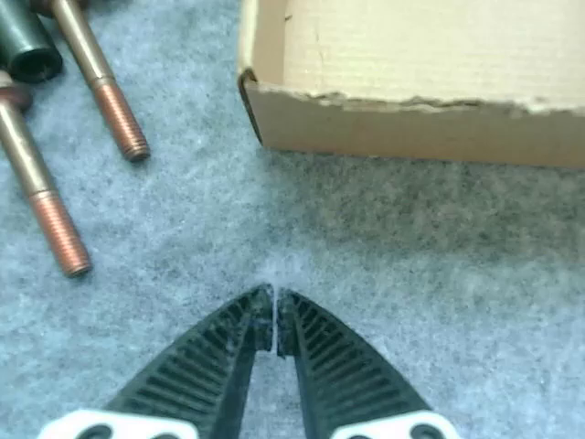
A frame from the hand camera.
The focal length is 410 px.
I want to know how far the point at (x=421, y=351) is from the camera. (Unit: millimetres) 135 millimetres
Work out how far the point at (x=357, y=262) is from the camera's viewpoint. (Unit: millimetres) 140 millimetres
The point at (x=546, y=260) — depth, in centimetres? 13.9 centimetres
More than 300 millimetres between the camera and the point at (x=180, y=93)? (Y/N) N
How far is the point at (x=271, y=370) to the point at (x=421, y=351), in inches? 1.9 inches
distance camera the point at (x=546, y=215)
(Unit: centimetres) 14.1 centimetres
